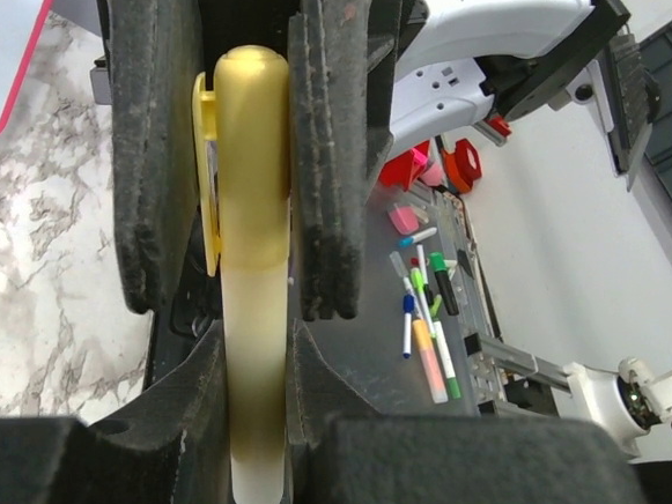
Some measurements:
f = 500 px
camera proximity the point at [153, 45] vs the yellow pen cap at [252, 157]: The point at [153, 45].
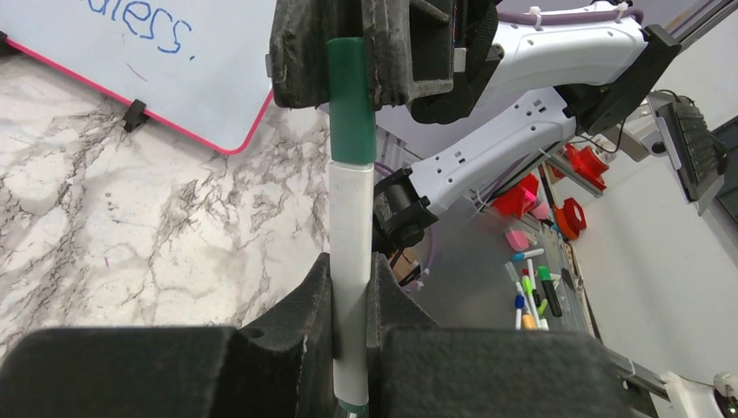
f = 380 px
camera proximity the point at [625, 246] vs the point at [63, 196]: The point at [63, 196].
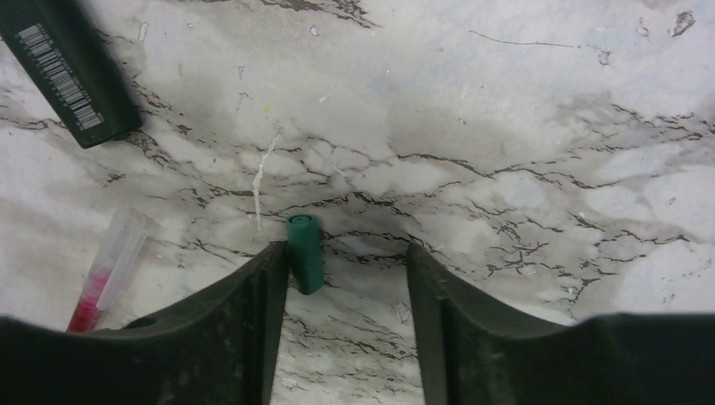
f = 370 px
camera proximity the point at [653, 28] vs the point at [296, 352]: The point at [653, 28].
